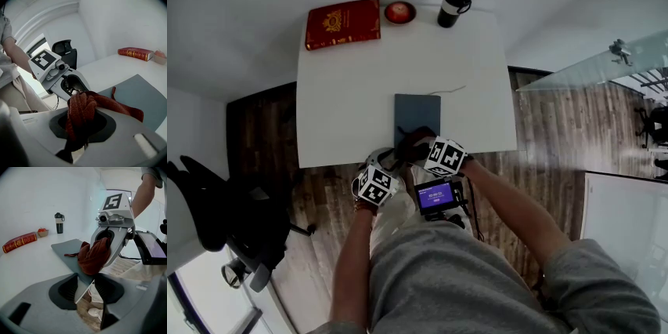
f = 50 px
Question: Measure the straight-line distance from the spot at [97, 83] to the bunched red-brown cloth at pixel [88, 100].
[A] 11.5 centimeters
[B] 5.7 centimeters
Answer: A

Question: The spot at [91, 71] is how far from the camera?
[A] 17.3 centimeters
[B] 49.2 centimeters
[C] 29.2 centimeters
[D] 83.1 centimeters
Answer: C

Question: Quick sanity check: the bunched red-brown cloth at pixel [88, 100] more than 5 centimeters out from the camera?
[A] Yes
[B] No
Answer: A

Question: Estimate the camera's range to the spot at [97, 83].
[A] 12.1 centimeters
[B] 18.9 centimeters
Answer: B

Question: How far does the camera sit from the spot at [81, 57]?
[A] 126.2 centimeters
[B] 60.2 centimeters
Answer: A

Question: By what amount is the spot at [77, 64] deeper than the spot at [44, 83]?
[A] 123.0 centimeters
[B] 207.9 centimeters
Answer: A

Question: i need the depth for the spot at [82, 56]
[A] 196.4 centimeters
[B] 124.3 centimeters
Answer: B

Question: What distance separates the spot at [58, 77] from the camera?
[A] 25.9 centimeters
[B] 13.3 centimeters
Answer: B

